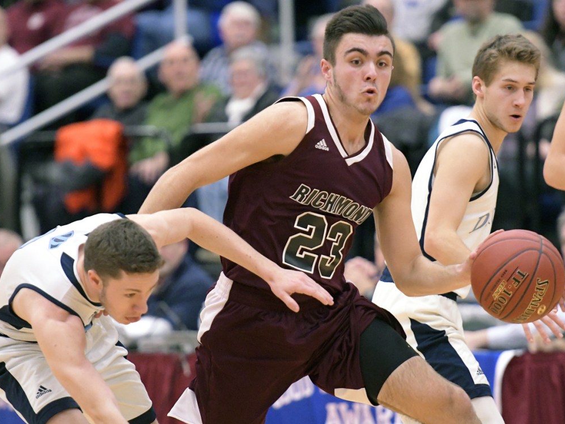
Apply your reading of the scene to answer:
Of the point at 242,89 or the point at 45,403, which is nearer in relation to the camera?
the point at 45,403

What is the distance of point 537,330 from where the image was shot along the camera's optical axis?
33.0 feet

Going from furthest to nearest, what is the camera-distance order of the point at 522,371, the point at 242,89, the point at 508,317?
the point at 242,89, the point at 522,371, the point at 508,317

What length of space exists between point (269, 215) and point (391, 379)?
1.01 metres

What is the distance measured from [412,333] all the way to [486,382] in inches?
20.5

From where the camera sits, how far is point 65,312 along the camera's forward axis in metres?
8.80

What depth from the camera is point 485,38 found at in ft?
56.6

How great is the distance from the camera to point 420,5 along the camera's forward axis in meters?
19.8

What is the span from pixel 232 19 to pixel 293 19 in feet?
12.6

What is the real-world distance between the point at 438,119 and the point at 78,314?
738 centimetres

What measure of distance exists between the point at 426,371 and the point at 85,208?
988 centimetres

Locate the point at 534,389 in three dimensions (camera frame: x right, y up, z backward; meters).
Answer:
(1.59, -1.12, -12.45)

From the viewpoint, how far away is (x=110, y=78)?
788 inches

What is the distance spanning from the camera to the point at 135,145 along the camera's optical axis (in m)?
18.7

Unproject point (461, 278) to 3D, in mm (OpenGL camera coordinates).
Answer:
(847, -314, -9311)

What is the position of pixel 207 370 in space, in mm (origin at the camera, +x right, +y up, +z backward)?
(-382, -804, -10016)

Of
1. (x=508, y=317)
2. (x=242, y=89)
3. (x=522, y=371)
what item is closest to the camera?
(x=508, y=317)

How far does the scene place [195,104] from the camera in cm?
1914

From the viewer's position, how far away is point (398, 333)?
382 inches

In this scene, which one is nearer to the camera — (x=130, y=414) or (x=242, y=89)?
(x=130, y=414)

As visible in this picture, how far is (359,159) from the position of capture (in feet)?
31.8

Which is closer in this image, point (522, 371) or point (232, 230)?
point (232, 230)

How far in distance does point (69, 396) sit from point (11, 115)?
38.5 feet
